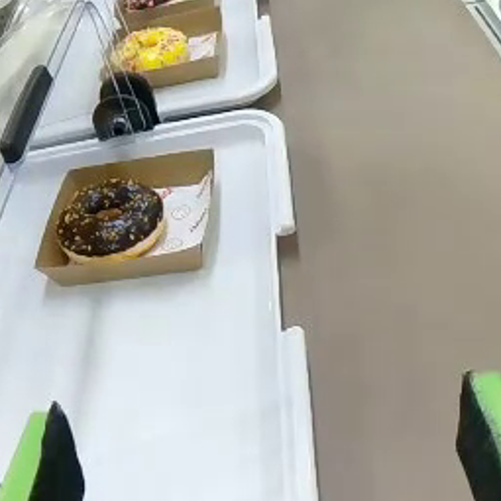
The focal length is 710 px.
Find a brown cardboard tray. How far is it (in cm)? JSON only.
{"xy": [191, 167], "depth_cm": 63.5}
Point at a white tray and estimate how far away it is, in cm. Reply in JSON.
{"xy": [173, 374], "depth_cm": 48.4}
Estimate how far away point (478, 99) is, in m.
0.655
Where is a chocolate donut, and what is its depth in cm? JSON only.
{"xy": [112, 219], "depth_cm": 58.8}
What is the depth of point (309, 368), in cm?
46.4
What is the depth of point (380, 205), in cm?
57.1
